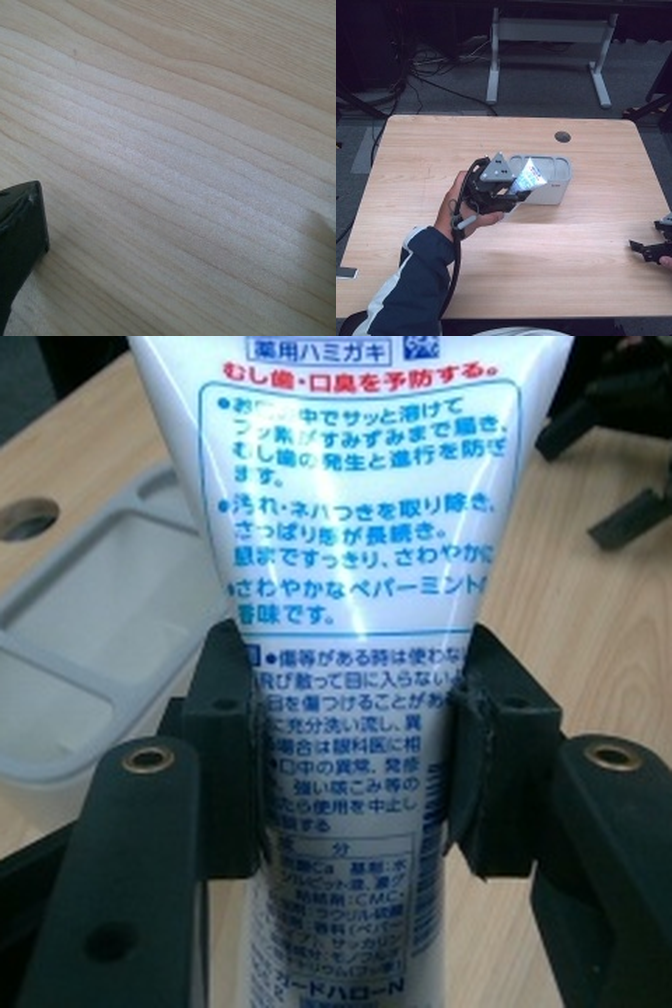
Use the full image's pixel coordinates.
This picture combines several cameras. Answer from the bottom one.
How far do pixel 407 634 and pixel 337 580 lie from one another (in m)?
0.013

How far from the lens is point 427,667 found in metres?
0.089

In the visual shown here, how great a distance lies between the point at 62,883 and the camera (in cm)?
5.4

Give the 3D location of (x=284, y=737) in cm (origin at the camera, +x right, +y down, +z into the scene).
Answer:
(-0.8, 1.0, 9.0)

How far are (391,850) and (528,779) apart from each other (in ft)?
0.081

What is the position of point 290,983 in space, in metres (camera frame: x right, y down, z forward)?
(-0.008, 0.053, 0.103)

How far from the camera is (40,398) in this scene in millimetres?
1747

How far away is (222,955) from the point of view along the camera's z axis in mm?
240

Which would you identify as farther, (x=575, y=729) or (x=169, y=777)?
(x=575, y=729)

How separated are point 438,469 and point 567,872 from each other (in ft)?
0.182

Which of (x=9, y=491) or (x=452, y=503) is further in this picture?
(x=9, y=491)

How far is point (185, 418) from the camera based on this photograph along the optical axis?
82 millimetres

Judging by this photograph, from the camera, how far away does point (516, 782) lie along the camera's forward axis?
0.272 feet

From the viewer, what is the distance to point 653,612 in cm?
35.0

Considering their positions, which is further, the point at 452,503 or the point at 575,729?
the point at 575,729

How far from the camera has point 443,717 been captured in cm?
9.2
